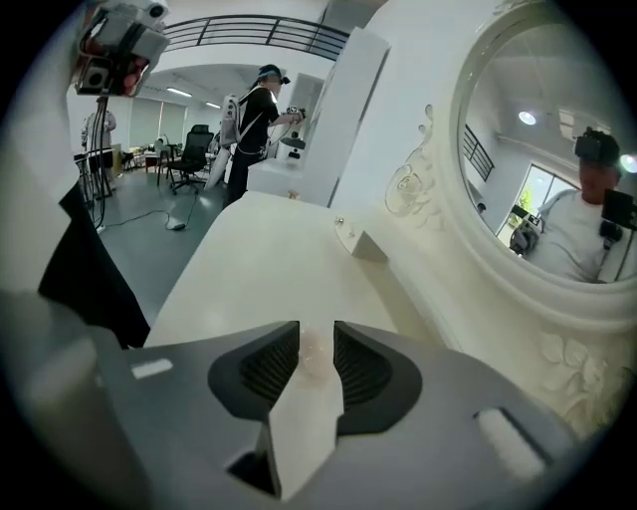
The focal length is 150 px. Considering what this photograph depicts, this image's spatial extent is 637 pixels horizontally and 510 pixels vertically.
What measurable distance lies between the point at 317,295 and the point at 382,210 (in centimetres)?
31.4

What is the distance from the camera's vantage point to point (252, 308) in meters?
0.177

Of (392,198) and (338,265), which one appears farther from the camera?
(392,198)

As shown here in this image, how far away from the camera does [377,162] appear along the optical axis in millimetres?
544

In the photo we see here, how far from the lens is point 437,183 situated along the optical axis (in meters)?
0.244

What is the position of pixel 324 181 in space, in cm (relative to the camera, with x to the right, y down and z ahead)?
(3.8, -49.3, 100.8)

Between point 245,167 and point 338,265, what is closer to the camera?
point 338,265

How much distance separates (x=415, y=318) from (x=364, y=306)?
106mm

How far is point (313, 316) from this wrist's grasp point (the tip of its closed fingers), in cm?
9.7

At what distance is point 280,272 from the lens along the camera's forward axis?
24.4 cm

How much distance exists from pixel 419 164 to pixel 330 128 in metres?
0.778

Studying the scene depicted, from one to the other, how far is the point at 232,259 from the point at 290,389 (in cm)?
20.5

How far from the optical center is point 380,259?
14.01 inches

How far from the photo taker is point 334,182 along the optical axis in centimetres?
102.0

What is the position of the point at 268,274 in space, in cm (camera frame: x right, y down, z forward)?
(-8.2, 3.7, 23.1)

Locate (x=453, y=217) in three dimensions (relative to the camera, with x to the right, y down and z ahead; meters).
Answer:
(0.237, -0.060, 0.211)

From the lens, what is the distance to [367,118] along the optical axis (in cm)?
70.7

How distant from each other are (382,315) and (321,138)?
1028mm

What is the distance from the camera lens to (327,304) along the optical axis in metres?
0.221

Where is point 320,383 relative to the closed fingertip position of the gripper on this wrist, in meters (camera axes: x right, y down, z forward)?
(0.008, 0.088, 0.022)

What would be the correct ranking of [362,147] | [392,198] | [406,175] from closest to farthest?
[406,175] < [392,198] < [362,147]

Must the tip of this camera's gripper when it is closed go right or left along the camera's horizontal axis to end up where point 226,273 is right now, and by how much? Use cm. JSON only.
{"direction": "left", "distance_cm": 13.3}

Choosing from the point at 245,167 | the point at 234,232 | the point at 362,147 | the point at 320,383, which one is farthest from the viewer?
the point at 245,167

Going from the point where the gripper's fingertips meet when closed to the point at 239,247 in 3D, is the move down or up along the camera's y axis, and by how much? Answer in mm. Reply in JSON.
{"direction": "up", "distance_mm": 60}

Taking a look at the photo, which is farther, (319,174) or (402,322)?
(319,174)

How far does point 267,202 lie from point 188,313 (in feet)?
1.301

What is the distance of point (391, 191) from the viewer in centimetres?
37.8
